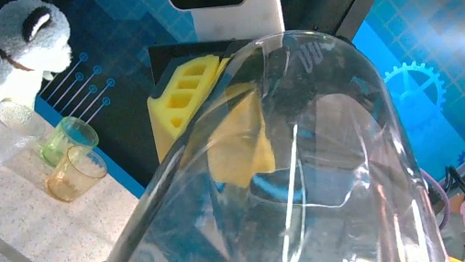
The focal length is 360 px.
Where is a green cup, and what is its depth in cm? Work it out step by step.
Location: (66, 140)
Edges: (47, 163), (87, 124)
Apparent size = √((87 - 47)² + (163 - 124)²) = 56 px
Real size ≈ 9.7 cm
Distance from the camera = focal length · real size / apparent size = 360 · 9.7 / 56 = 62.4 cm
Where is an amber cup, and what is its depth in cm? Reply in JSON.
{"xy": [78, 174], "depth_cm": 59.8}
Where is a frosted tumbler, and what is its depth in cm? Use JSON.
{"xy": [7, 131], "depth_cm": 52.9}
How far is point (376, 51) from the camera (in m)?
0.718
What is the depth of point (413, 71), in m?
0.728
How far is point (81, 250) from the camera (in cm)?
56.7
